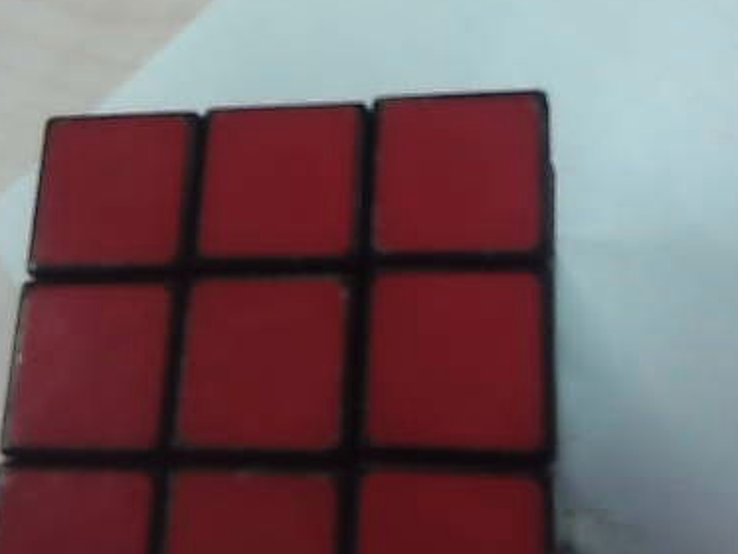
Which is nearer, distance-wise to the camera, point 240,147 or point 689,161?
point 240,147

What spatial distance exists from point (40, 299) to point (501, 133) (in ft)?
0.171

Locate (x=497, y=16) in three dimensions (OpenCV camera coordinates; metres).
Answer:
(0.023, -0.047, 0.161)

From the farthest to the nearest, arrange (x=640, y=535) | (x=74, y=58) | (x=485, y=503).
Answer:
(x=74, y=58) → (x=640, y=535) → (x=485, y=503)

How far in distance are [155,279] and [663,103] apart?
0.304ft

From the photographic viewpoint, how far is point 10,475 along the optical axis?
0.092m

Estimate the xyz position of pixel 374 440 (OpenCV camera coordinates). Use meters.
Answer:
(0.001, 0.016, 0.088)

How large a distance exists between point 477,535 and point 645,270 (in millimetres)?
71

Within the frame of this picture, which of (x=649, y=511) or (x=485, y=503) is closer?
(x=485, y=503)

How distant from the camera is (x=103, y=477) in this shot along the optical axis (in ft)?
0.298

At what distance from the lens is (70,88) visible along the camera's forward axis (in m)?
0.189

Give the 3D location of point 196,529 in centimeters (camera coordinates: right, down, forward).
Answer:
(-1.6, 2.4, 8.8)

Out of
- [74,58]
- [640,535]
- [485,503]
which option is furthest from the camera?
[74,58]

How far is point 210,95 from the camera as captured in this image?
0.581ft

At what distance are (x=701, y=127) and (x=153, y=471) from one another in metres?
0.102

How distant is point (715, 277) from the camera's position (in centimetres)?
13.9

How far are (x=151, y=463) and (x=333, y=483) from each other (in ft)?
0.061

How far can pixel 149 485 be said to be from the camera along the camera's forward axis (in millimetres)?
90

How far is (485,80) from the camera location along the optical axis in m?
0.158

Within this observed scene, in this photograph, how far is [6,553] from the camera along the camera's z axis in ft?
0.297

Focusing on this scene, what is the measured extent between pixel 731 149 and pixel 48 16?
0.144 metres

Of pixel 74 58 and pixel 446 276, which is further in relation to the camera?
pixel 74 58

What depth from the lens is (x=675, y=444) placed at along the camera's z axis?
0.444 feet
